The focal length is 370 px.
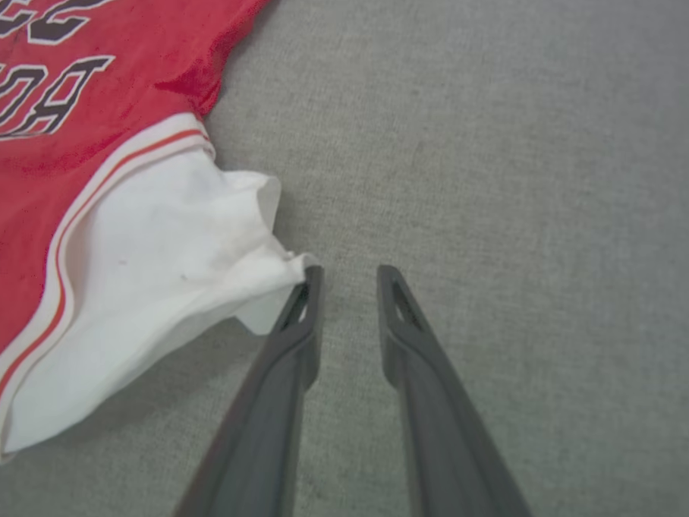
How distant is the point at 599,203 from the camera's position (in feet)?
0.53

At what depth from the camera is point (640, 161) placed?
0.17 metres

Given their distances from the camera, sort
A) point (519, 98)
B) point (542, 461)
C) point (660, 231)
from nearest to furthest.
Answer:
point (542, 461)
point (660, 231)
point (519, 98)

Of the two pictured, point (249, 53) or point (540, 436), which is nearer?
point (540, 436)

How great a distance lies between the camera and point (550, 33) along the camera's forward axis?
19.8 cm

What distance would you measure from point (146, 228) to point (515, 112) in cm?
17.6

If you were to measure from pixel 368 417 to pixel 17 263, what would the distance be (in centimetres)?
16.8

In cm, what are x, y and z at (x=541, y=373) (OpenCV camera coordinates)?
(7.7, 4.5, 14.4)

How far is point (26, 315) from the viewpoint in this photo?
0.15 meters

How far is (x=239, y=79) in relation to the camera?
19.1 centimetres

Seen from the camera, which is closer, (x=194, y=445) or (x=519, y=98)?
(x=194, y=445)

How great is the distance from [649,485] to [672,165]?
0.14 meters

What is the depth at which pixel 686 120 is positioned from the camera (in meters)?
0.18

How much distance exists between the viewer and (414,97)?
184 millimetres

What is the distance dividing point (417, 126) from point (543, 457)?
5.91 inches

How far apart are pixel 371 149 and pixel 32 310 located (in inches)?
6.48

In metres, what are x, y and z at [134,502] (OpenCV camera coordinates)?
(-0.083, 0.096, 0.143)

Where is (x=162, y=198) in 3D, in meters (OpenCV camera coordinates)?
(-0.071, -0.023, 0.143)

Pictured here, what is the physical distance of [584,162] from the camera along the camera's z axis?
16.9 cm

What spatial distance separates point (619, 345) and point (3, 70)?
0.34 metres

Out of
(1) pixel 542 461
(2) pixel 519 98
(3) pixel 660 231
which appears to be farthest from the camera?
(2) pixel 519 98

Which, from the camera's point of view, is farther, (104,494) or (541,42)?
(541,42)

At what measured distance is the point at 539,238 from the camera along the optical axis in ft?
0.52
